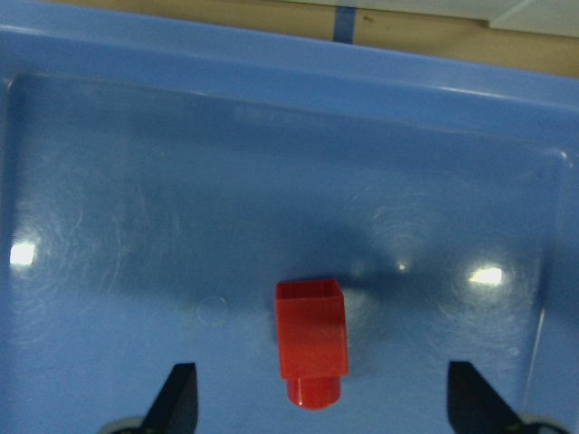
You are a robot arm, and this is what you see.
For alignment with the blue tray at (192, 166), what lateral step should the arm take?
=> Should be 6.3 cm left.
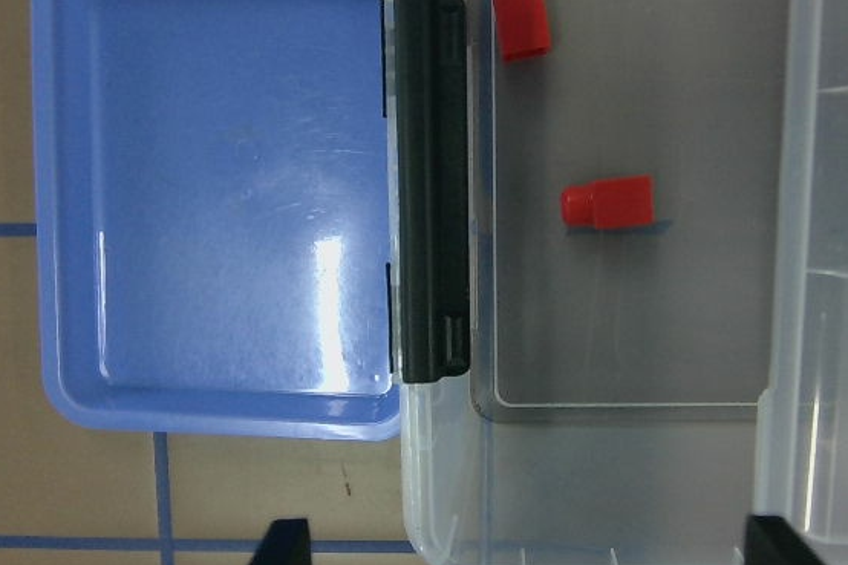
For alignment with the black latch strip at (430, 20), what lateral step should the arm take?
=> Should be 3.3 cm left.
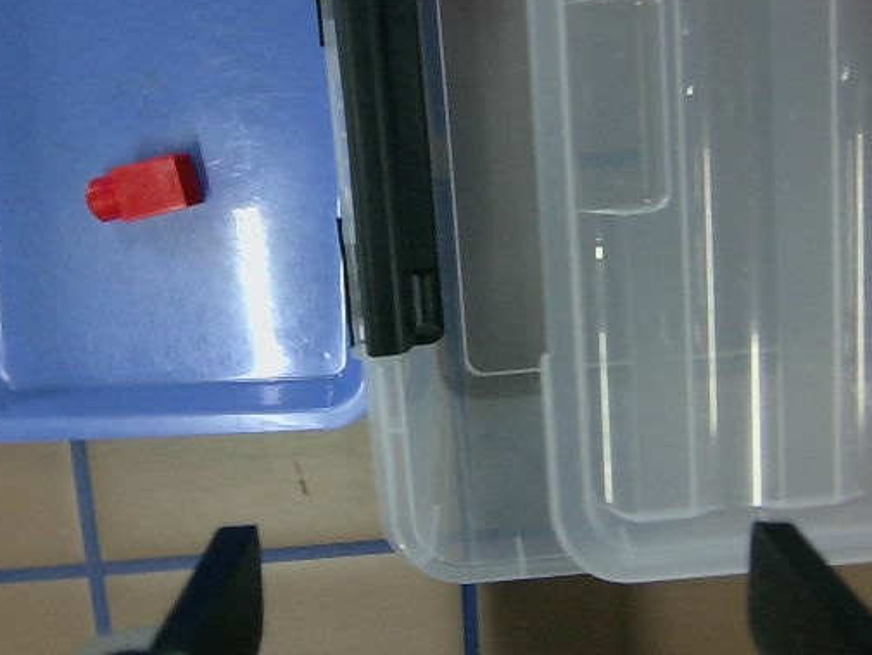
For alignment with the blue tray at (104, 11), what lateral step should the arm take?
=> Should be 21.1 cm left.
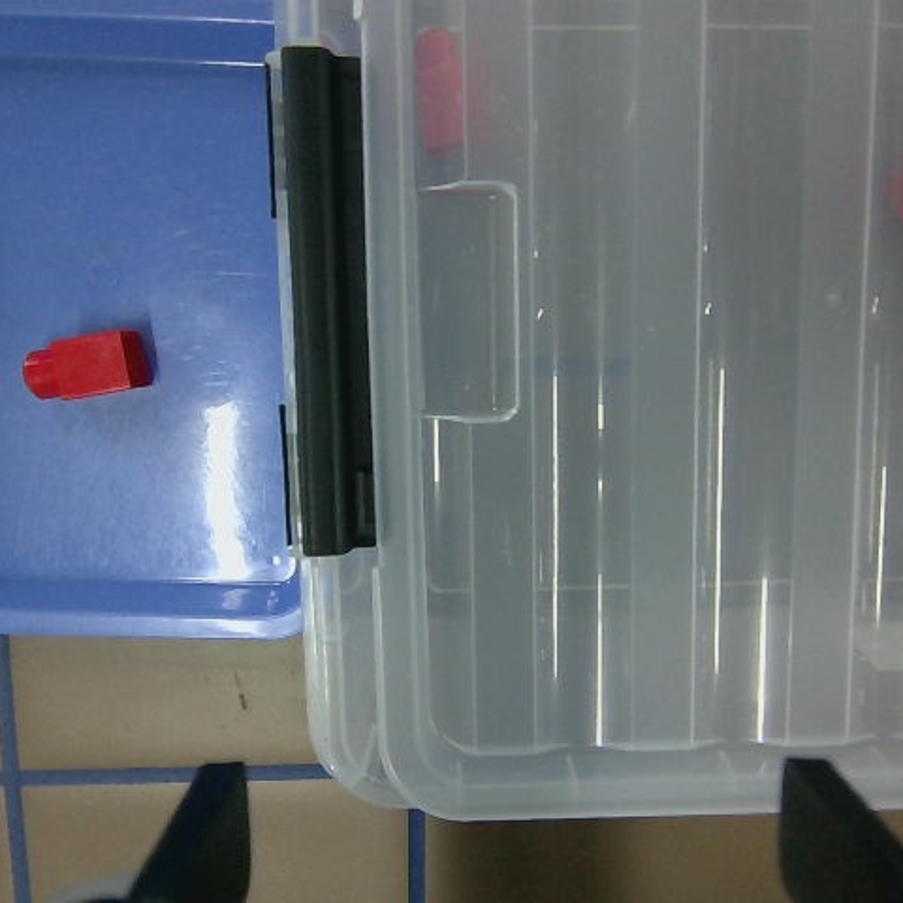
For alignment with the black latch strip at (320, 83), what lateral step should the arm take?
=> Should be 5.7 cm left.
